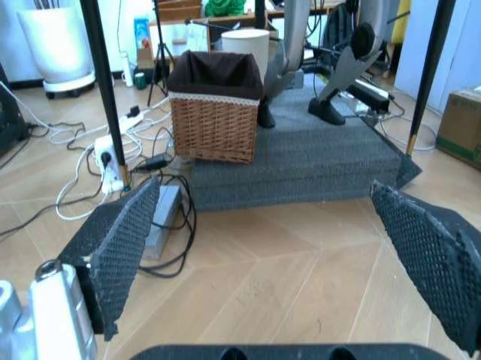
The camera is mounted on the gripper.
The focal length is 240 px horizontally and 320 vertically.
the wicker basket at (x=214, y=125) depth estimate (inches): 33.1
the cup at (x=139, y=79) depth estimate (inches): 81.2
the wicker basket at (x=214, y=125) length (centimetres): 28.5
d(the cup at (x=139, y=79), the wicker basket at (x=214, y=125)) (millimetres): 1527
